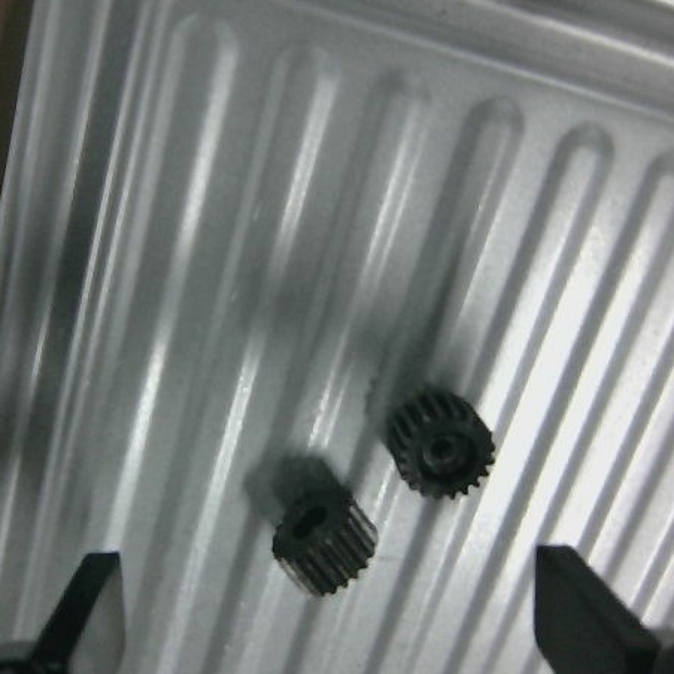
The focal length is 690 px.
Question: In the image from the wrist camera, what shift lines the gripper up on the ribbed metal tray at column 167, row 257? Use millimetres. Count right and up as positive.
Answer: -34, 71

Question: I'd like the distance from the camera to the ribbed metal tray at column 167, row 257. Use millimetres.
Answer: 147

